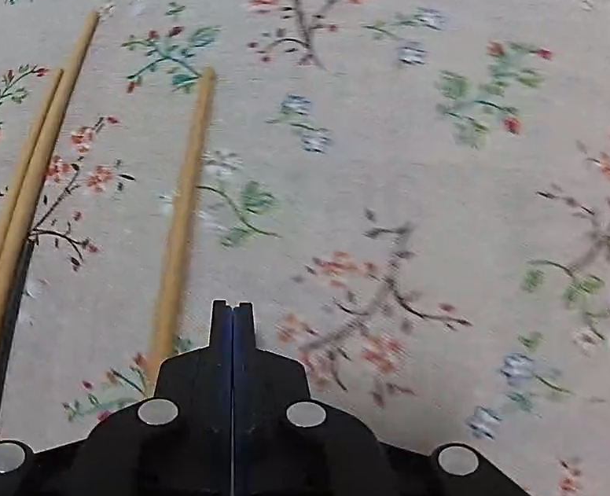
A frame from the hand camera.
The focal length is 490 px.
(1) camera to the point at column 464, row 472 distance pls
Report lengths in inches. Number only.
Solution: 2.8
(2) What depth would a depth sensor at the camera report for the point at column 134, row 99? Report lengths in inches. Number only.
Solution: 6.4
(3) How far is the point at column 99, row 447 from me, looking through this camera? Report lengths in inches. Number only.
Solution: 2.7
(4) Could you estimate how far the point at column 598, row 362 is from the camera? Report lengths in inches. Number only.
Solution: 5.1
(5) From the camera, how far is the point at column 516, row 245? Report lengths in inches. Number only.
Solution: 5.5
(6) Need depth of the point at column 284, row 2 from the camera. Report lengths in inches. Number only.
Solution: 6.5
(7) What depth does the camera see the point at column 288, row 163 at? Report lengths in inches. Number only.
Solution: 6.0
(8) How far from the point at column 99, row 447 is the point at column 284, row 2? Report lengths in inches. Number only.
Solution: 6.2
